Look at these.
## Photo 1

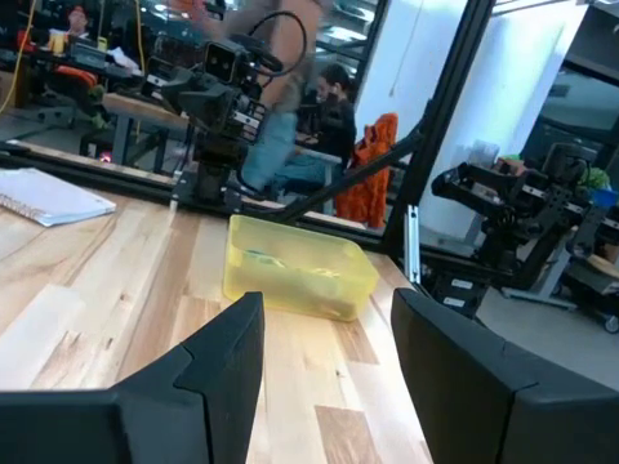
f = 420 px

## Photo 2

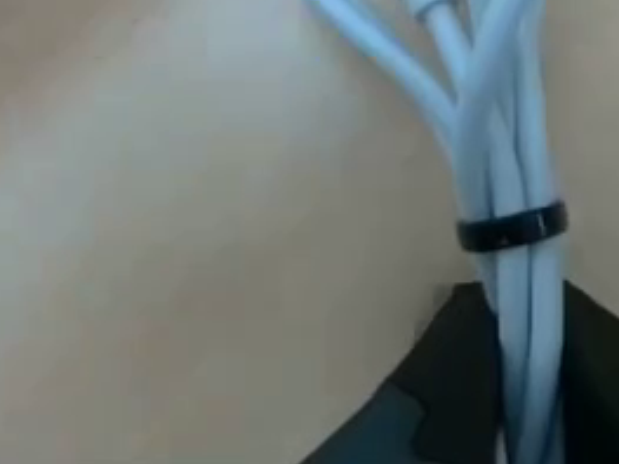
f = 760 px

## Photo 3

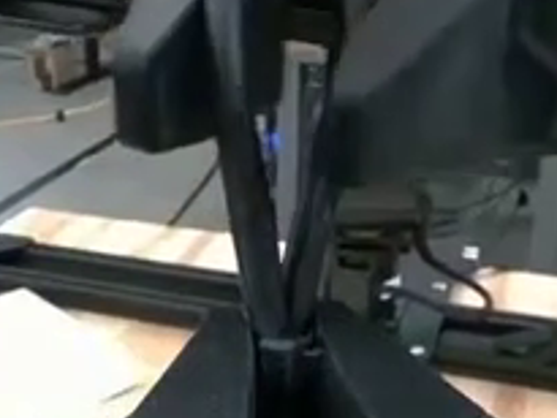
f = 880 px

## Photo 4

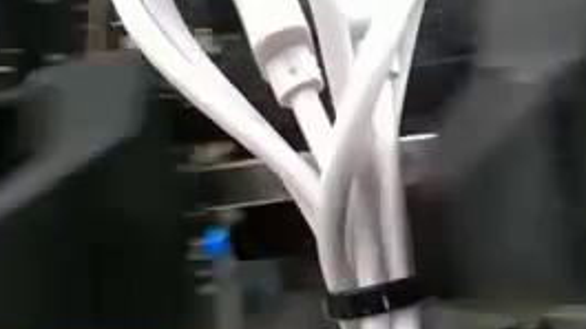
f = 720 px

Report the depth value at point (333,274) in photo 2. Approximately 12.1 cm.
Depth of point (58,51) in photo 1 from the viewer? Approximately 357.7 cm.
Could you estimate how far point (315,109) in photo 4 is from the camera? Approximately 9.4 cm.
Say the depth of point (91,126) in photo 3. Approximately 418.1 cm.
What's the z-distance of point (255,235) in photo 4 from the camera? Approximately 15.7 cm.
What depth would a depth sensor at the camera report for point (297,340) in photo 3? Approximately 9.7 cm.
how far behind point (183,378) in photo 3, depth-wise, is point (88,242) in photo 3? Approximately 78.1 cm.
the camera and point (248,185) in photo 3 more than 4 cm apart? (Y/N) Y.
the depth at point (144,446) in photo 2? Approximately 12.7 cm.
